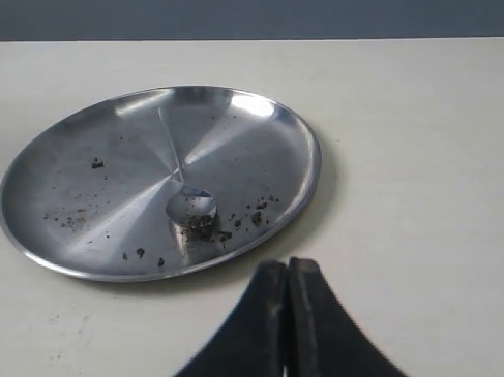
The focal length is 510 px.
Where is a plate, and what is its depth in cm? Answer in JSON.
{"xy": [83, 196], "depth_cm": 40.7}
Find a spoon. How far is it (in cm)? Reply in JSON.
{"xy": [191, 208], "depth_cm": 38.2}
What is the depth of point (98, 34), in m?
0.89
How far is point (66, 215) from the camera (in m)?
0.39
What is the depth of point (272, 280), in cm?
10.3
